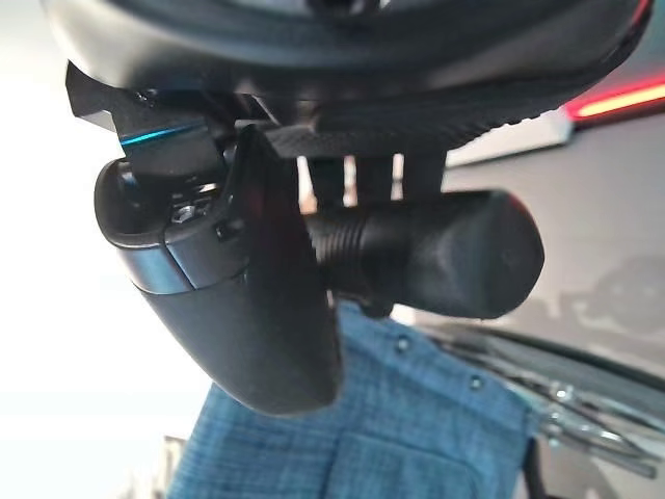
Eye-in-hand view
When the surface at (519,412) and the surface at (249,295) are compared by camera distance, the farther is the surface at (519,412).
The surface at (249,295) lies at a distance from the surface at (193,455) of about 0.141 metres.
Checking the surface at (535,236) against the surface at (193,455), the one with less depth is the surface at (535,236).
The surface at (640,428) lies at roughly 0.262 metres from the camera.
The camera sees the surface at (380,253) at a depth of 0.092 metres.
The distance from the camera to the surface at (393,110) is 0.061 metres.
